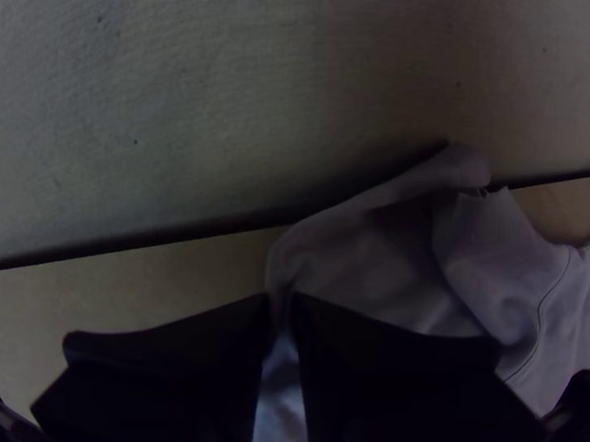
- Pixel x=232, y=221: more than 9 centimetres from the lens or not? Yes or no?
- yes
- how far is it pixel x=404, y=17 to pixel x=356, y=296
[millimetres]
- about 114 millimetres
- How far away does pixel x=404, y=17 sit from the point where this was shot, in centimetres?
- about 7.2 centimetres
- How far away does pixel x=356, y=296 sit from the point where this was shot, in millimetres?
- about 121 millimetres
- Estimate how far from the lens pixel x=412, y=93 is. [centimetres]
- about 10.2 centimetres
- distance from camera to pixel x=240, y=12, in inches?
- about 2.6 inches
